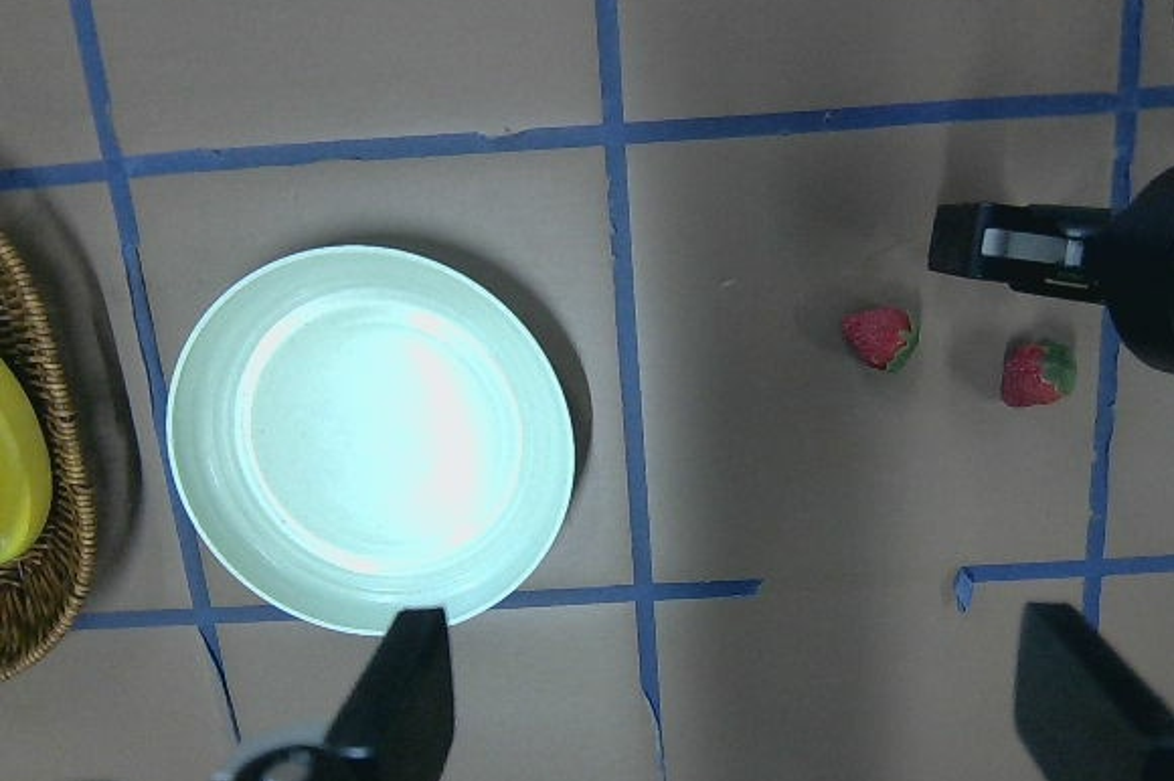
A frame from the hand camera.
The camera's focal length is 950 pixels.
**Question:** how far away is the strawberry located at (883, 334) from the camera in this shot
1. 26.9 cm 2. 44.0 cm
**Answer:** 2. 44.0 cm

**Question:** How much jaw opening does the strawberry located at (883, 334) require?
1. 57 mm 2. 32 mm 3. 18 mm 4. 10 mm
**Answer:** 2. 32 mm

